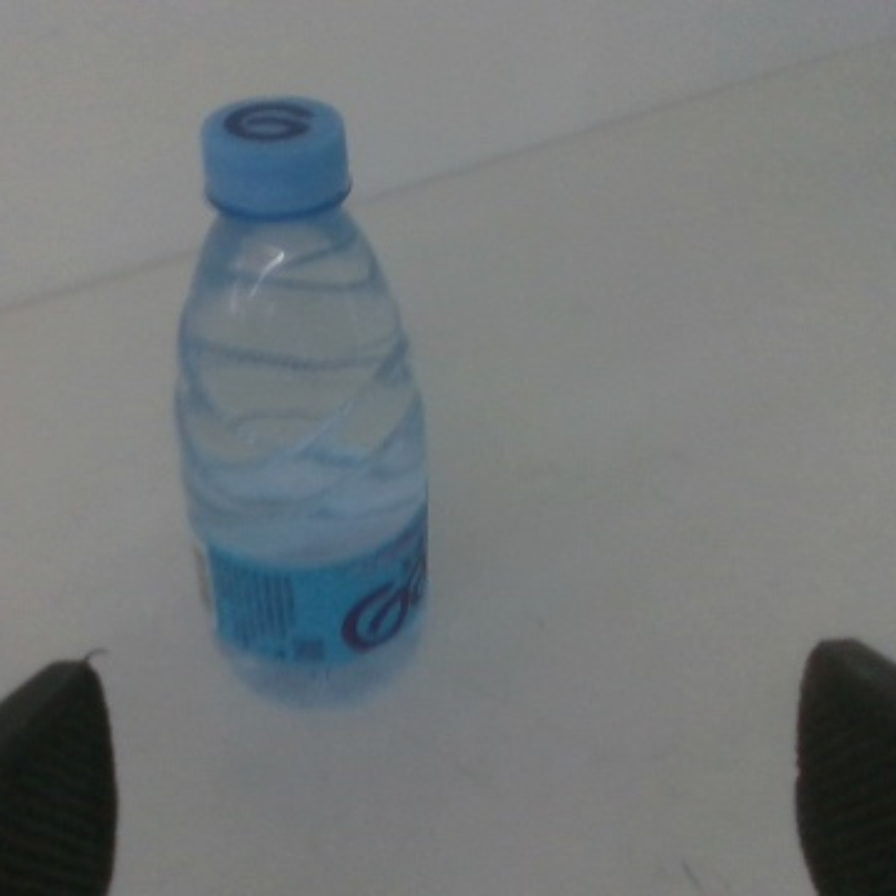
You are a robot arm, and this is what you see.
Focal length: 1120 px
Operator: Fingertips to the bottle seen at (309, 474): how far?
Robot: around 0.167 m
